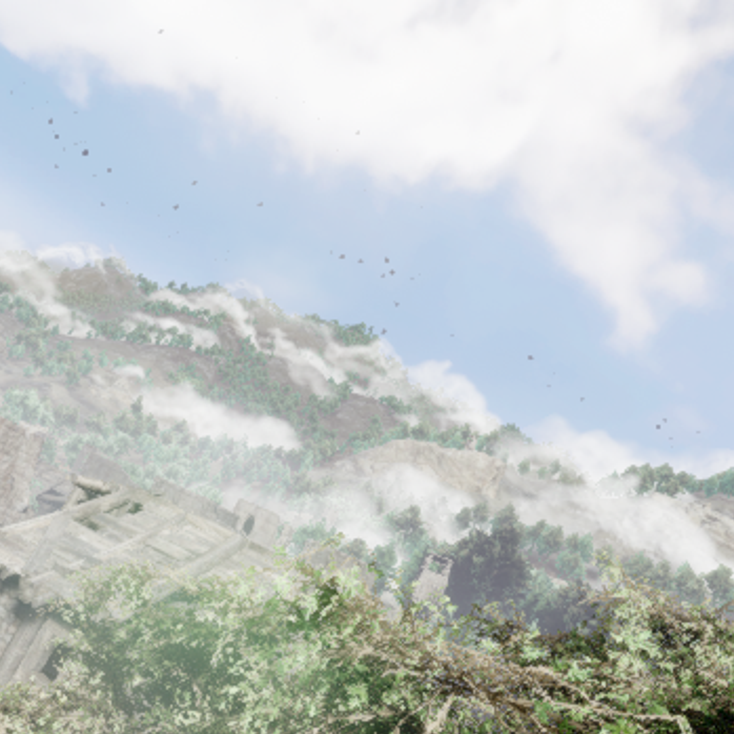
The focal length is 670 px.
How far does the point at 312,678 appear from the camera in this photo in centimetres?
344

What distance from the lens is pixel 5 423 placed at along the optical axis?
31724mm

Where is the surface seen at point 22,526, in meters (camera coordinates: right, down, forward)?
(-9.69, 4.51, 17.55)

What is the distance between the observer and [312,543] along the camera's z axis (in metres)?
56.1

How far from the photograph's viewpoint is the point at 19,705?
774 centimetres

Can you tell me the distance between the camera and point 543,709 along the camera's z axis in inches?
125

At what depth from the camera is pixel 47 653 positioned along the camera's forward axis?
15.5 m

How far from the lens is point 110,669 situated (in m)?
9.74

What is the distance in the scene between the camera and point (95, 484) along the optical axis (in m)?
22.4

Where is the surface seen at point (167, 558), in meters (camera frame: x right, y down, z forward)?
(-5.67, 5.38, 18.20)

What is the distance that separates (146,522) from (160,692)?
12034mm

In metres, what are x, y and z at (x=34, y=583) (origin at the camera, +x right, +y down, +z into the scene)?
(-8.00, 5.23, 15.10)

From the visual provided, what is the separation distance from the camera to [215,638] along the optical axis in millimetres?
8059
